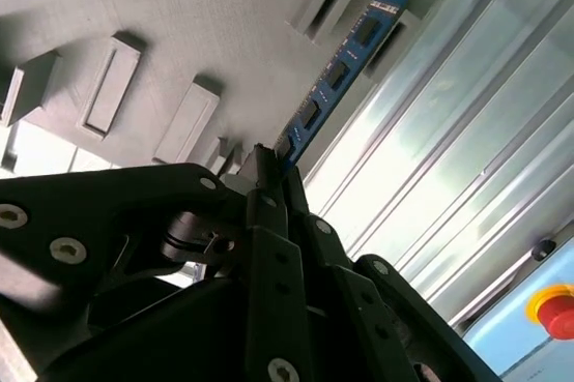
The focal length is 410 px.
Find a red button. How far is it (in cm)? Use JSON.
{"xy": [556, 311], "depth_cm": 26.7}
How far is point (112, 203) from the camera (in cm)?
9.1
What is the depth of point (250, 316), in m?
0.07
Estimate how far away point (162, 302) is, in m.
0.08
